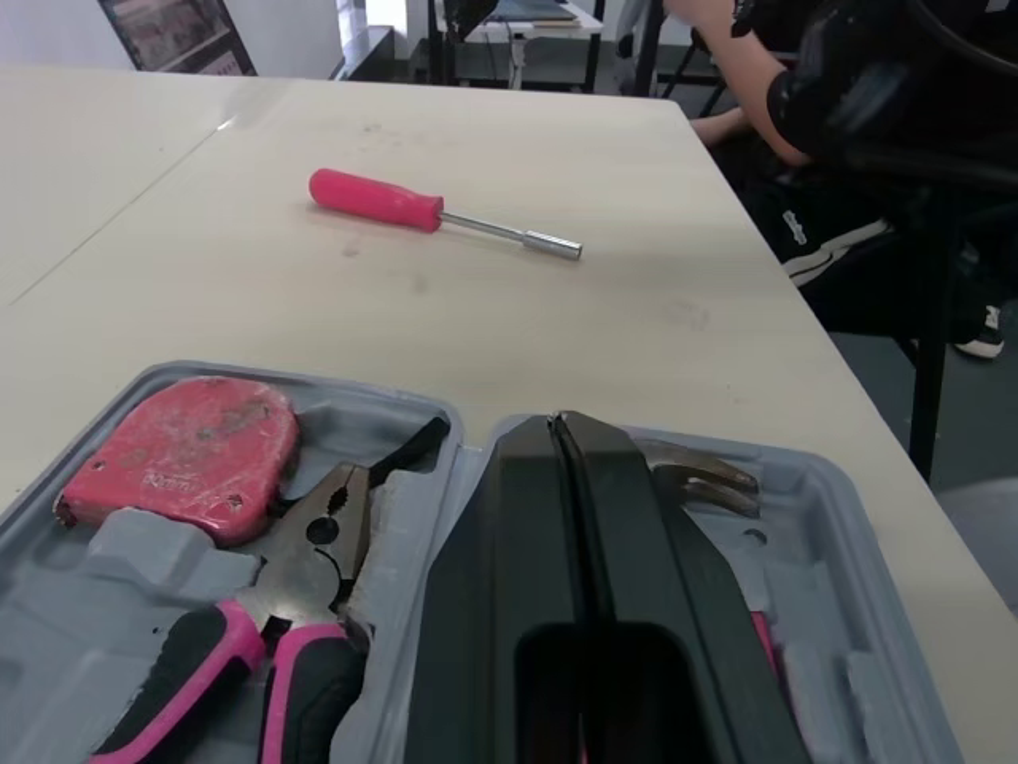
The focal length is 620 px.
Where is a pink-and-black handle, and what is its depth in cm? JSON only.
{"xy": [213, 648], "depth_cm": 14.2}
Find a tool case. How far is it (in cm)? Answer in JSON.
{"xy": [93, 597], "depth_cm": 16.3}
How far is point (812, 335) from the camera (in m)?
0.291
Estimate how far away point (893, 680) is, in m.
0.150
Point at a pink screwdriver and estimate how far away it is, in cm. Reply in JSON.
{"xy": [352, 194], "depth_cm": 37.9}
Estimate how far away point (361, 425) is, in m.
0.222
